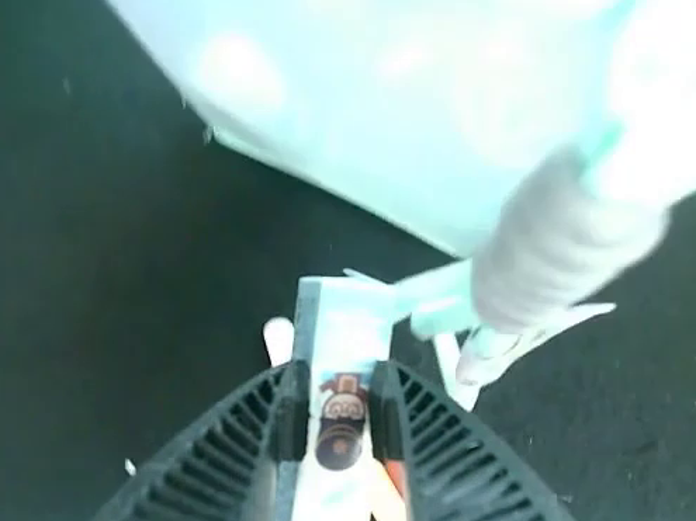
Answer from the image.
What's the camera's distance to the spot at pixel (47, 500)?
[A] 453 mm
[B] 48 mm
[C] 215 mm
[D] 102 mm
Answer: C
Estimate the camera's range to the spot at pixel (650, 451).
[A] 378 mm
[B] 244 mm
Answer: B
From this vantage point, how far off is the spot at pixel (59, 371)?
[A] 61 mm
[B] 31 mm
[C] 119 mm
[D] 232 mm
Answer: D
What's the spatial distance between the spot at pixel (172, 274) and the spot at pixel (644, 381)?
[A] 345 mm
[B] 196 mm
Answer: B
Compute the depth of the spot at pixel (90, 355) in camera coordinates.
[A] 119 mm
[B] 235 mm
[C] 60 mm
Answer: B
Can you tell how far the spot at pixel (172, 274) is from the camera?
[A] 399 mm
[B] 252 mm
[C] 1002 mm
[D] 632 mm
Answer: B
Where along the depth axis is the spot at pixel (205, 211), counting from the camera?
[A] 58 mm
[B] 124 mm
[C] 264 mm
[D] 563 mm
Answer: C
